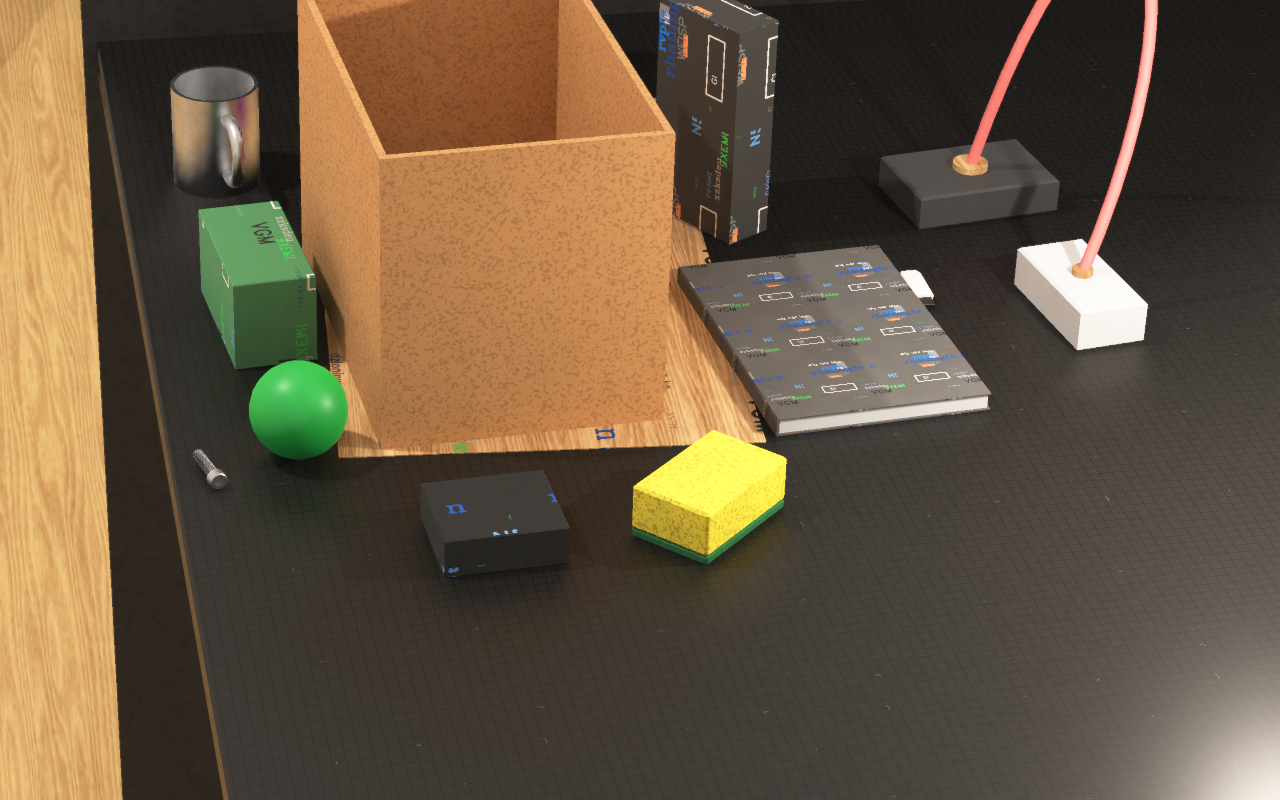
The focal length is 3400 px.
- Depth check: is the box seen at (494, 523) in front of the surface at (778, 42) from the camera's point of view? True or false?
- true
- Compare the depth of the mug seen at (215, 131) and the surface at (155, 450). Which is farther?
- Looking at the mug seen at (215, 131) and the surface at (155, 450), the one further back is the surface at (155, 450).
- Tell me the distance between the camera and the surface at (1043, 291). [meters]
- In this image, the depth of the surface at (1043, 291) is roughly 2.51 meters.
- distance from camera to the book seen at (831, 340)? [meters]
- The image puts the book seen at (831, 340) at a depth of 2.45 meters.
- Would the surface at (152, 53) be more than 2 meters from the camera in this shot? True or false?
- true
